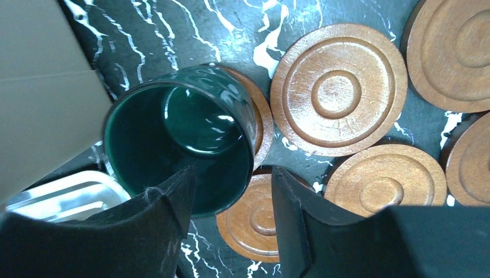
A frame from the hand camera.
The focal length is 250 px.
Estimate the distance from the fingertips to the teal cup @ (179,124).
3.6 inches away.
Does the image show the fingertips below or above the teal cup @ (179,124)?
The fingertips appear below the teal cup @ (179,124) in the image.
